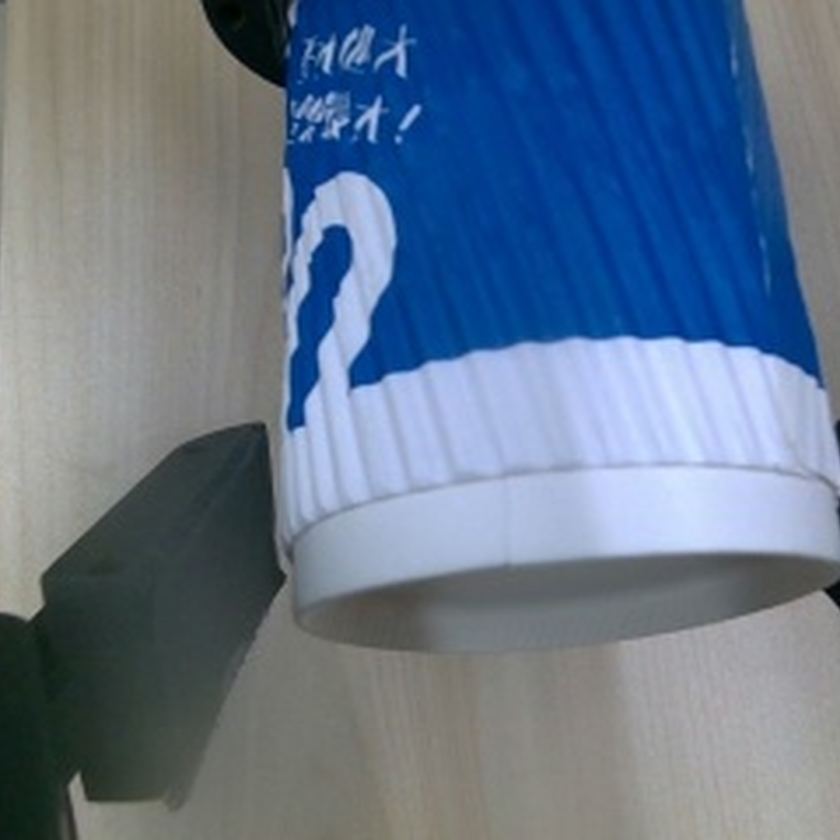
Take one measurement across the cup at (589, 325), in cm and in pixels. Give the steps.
Real span ≈ 5.2 cm
Edges: (288, 325), (806, 325)
Apparent span = 806 − 288 = 518 px
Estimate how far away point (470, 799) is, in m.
0.162
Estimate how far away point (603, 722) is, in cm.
16.5
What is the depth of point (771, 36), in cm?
20.3
